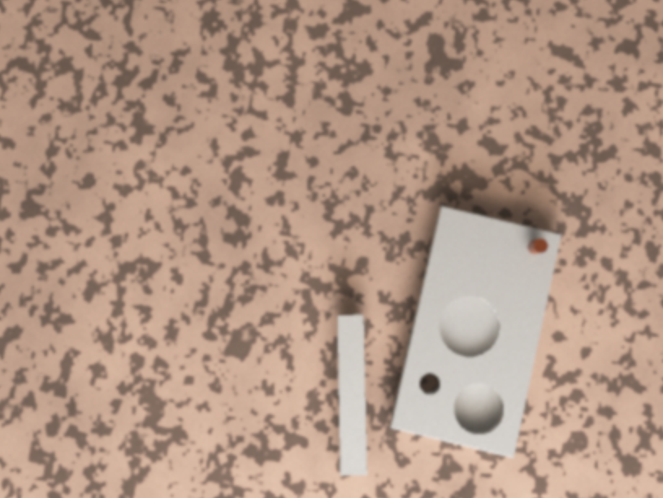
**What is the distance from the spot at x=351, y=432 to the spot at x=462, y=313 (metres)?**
About 0.086 metres

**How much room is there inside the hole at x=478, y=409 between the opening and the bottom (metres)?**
About 0.009 metres

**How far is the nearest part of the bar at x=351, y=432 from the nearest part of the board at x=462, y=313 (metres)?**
About 0.013 metres

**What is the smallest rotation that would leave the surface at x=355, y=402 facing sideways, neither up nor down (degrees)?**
About 90°

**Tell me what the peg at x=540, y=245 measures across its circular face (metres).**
About 0.008 metres

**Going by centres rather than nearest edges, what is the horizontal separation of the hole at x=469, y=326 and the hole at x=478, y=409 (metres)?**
About 0.044 metres

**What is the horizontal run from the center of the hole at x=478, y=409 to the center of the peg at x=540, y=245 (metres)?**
About 0.091 metres

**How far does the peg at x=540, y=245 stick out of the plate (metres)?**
About 0.020 metres

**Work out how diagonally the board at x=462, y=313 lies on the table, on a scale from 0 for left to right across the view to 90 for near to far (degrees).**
About 76°

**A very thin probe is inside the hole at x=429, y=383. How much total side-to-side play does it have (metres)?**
About 0.012 metres

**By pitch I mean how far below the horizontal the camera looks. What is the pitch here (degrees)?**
About 87°

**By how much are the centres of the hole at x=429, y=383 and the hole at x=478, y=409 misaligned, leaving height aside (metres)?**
About 0.029 metres

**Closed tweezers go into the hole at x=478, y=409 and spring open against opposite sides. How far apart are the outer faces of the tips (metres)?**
About 0.027 metres

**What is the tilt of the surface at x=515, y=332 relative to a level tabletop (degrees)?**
About 0°

